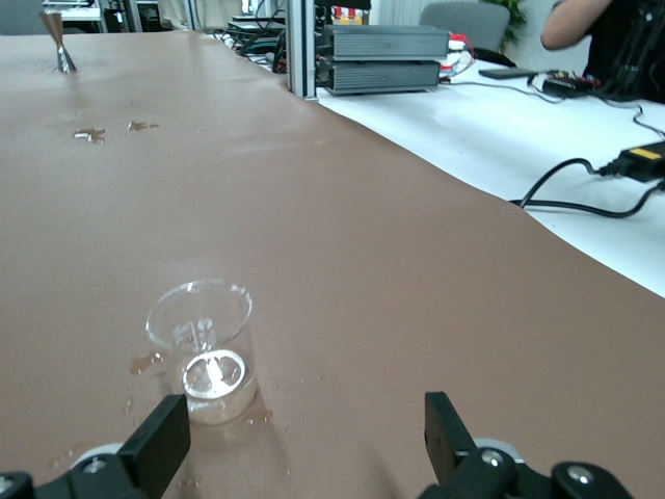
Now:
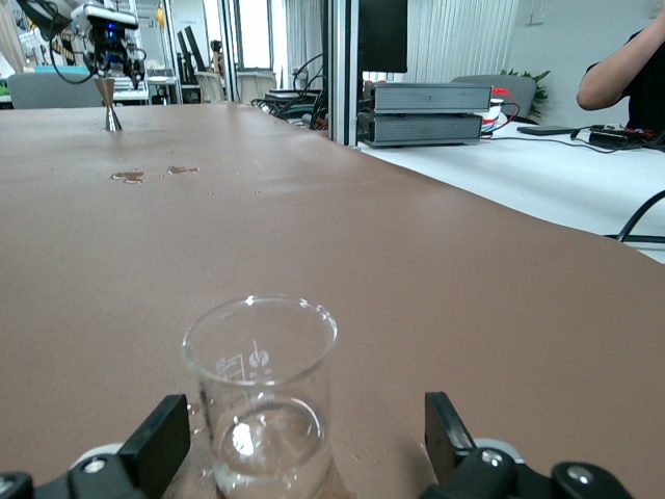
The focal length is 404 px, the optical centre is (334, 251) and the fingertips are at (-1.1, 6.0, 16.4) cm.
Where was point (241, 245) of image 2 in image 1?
[200, 213]
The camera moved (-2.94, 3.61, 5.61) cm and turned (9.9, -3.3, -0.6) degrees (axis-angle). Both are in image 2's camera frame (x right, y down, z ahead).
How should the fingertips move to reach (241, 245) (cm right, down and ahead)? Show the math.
Same point in image 1: (200, 213)
Lens distortion: small
Corrected for the turn = (200, 213) rotated by (-9.9, 3.3, 0.6) degrees = (226, 282)
Disparity in y = 282 - 245 = 37 px
Pixels from centre = 282 - 251 = 31 px
Depth = (focal length * move down - pixels from centre * move ahead) / disparity = (404 * 3.61 - 31 * 5.61) / 37 = (1458.44 - 173.91) / 37 = 1284.53 / 37 = 34.7 cm
Right of the camera = (x - centre x) * depth / focal length = (241 - 334) * 34.7 / 404 = -8.0 cm
Down from the camera = (y - centre y) * depth / focal length = (245 - 251) * 34.7 / 404 = -0.5 cm
From the fingertips = (right, down, depth) - fingertips = (-8.0, -0.5, 34.7) - (-1.1, 6.0, 16.4) = (-6.9, -6.5, 18.3) cm
Is that point where the fingertips would close? no
